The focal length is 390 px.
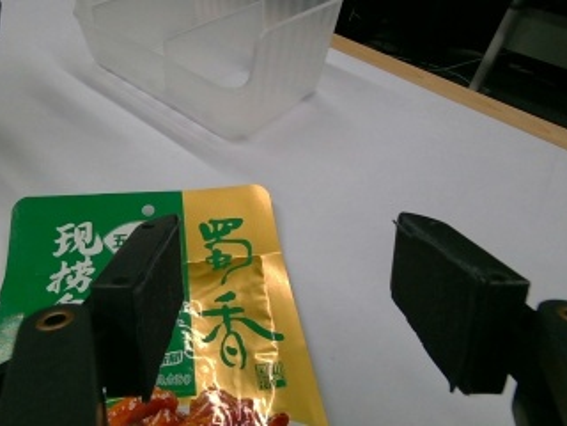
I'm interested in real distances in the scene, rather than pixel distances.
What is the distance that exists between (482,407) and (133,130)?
12.12 inches

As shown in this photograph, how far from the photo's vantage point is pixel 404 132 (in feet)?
1.159

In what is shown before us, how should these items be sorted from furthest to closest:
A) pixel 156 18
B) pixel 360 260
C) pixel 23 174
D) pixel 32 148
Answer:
pixel 156 18 > pixel 32 148 > pixel 23 174 > pixel 360 260

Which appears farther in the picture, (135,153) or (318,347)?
(135,153)

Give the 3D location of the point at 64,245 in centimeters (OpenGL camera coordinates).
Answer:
(-13.3, -2.0, -22.3)

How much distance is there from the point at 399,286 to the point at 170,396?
0.422 ft

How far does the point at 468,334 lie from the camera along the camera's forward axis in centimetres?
7.3

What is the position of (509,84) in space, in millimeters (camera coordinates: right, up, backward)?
(1009, 577, -1797)

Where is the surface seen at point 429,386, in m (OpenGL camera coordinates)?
(0.075, -0.089, -0.204)

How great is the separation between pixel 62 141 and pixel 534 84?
206.6 centimetres

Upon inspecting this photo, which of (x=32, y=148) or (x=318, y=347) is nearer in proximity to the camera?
(x=318, y=347)

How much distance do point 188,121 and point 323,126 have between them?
0.120m

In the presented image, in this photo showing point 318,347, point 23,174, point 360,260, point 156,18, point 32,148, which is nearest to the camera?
point 318,347

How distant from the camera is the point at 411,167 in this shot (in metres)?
0.322

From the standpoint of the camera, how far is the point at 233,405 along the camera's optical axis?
176 millimetres

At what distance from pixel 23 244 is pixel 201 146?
149 millimetres

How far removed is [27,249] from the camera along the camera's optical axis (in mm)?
218

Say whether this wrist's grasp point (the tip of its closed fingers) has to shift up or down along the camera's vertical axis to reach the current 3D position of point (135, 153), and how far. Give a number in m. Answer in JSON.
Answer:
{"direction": "up", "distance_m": 0.054}

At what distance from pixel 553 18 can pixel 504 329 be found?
5.555 feet

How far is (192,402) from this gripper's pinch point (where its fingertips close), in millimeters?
109

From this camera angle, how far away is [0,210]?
250 mm

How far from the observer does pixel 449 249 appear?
8.1 centimetres

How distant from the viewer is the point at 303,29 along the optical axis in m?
0.292

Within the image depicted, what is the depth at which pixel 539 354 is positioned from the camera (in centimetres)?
6.5

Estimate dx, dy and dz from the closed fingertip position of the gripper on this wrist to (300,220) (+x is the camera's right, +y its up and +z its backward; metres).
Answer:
(0.011, 0.001, -0.158)

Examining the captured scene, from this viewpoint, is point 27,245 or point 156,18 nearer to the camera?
point 27,245

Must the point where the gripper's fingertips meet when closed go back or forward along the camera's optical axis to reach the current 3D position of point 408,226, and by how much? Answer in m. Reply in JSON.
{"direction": "back", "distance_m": 0.018}
